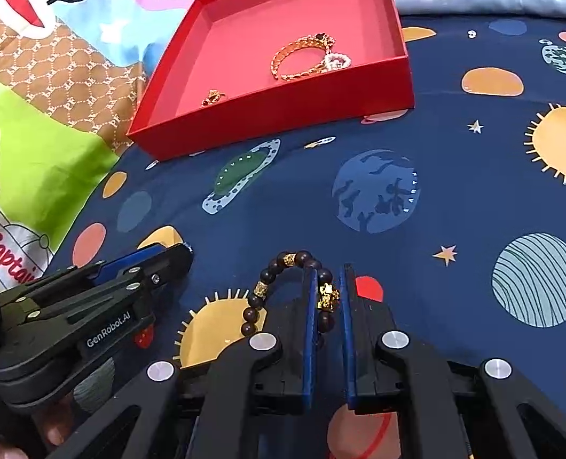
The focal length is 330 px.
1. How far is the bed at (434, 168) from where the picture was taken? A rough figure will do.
about 7 inches
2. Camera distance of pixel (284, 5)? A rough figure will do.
about 13 inches
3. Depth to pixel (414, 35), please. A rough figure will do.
about 10 inches
